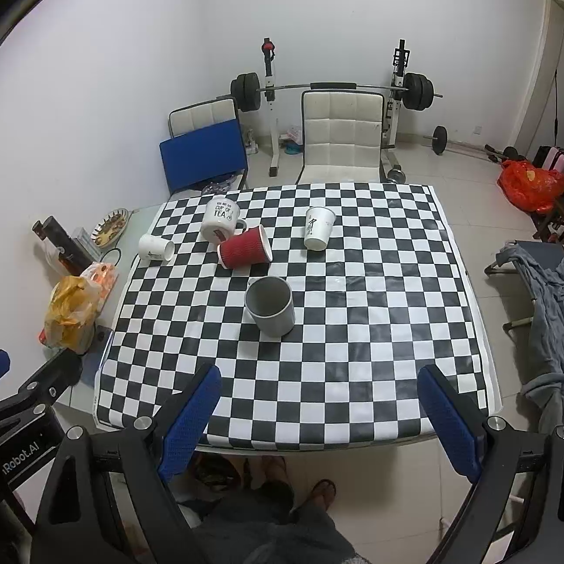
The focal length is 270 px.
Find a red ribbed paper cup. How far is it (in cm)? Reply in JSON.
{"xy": [245, 253], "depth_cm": 57.4}
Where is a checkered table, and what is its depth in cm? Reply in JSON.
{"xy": [364, 346], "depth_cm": 52.2}
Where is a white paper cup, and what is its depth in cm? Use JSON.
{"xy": [156, 248], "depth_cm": 60.6}
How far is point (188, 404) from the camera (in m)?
0.09
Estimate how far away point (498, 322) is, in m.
1.31
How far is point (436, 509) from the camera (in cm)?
84.0
